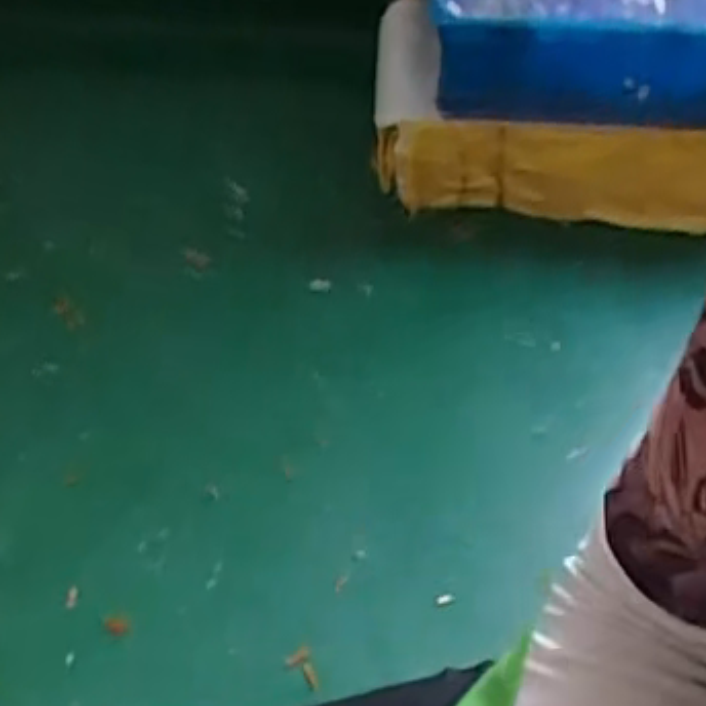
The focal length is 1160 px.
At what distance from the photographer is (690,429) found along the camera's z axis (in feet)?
1.18

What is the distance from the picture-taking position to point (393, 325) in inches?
60.85

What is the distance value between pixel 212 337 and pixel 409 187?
350mm

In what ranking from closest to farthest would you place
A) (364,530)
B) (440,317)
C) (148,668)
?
(148,668)
(364,530)
(440,317)

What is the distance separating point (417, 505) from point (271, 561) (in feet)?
0.67

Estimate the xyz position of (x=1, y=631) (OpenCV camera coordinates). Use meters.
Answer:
(-0.388, 0.306, 1.297)

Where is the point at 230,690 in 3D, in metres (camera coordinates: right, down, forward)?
(-0.132, 0.366, 1.268)

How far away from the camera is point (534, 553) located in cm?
139.9

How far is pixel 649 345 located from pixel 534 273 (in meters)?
0.18

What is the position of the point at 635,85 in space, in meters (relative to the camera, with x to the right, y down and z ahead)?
(0.375, -0.356, 1.522)

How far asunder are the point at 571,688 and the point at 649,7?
1335mm

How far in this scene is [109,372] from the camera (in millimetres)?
1629

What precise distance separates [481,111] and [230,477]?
611mm

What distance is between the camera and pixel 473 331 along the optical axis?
59.54 inches

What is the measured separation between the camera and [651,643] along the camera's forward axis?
40.1 cm

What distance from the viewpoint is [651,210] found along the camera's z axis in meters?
1.67

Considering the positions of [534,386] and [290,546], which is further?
[534,386]

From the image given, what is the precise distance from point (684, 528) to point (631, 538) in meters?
0.04

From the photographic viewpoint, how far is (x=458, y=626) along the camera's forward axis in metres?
1.38

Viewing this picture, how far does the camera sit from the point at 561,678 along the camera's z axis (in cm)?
40.8

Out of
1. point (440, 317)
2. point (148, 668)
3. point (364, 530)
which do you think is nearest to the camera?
point (148, 668)

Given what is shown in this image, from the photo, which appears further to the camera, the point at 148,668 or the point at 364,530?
the point at 364,530

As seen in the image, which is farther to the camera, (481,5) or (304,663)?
(481,5)
